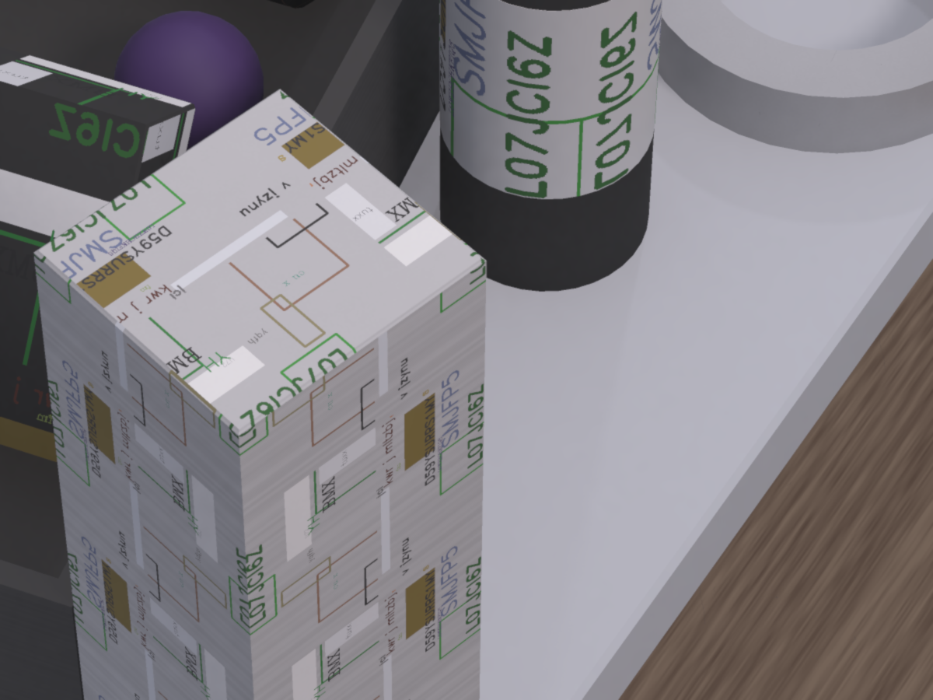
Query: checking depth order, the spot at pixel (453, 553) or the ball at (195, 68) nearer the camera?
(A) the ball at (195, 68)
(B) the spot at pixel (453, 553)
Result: B
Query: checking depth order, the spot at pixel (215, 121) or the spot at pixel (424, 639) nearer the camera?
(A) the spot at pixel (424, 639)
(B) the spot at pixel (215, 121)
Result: A
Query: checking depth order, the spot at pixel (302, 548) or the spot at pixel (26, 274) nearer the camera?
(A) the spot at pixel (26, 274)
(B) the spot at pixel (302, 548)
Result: B
